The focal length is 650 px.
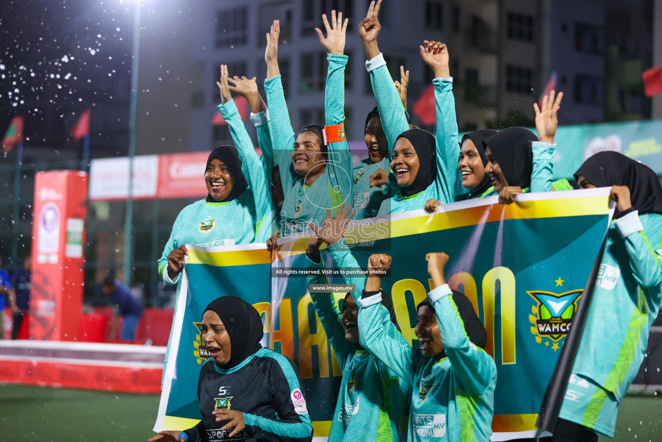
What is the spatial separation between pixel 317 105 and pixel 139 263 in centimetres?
901

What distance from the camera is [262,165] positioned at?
13.4ft

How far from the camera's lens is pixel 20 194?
24.4 metres

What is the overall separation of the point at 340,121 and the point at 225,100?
982 mm

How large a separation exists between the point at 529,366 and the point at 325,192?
1.51 meters

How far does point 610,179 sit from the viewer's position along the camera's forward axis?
2.71 meters

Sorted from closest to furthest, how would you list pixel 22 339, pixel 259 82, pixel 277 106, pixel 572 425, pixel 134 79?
pixel 572 425
pixel 277 106
pixel 134 79
pixel 22 339
pixel 259 82

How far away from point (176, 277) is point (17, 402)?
401 centimetres

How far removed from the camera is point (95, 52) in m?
7.80

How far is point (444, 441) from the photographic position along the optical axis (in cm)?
253

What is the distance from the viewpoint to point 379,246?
128 inches

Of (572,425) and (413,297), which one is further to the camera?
(413,297)

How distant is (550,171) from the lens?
2.79 metres

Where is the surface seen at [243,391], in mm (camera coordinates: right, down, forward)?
(-384, 750, 2840)

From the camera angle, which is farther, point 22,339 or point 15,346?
point 22,339

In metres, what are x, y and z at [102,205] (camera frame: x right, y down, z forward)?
(-9.53, -0.66, 26.89)

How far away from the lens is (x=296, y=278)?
3580 mm

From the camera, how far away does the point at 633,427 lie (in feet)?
17.2

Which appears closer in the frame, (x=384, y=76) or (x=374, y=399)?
(x=374, y=399)

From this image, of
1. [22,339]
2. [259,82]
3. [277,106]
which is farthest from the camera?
[259,82]

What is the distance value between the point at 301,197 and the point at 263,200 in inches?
14.0

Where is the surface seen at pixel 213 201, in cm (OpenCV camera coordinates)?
(-75, -12, 410)

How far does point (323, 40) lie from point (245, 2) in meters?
26.8
